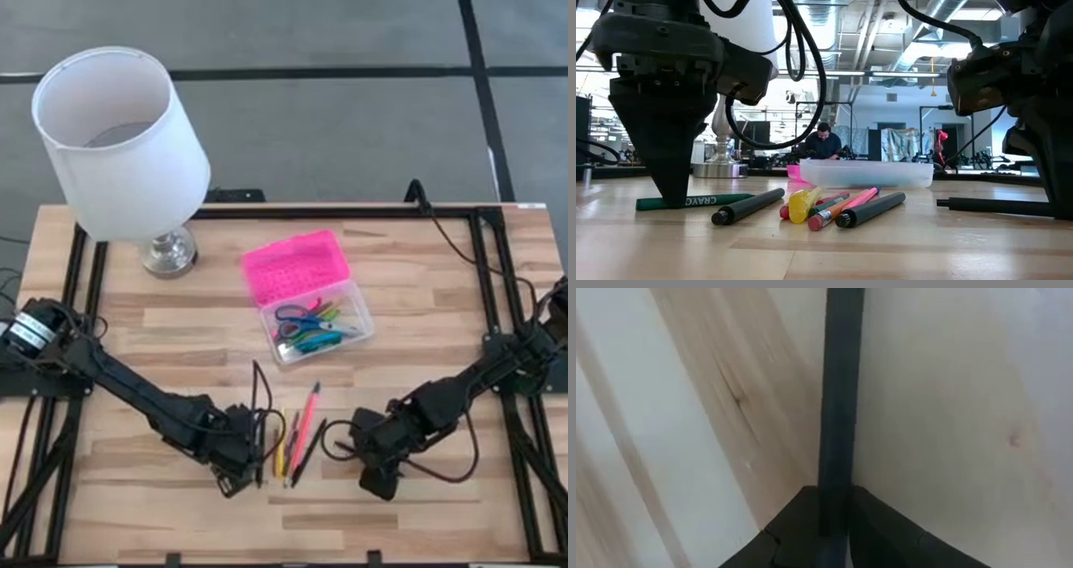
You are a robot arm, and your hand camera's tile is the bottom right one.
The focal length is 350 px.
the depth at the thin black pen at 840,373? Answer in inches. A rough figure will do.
4 inches

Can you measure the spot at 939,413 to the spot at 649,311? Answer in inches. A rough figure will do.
4 inches

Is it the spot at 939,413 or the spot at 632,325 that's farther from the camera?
the spot at 632,325

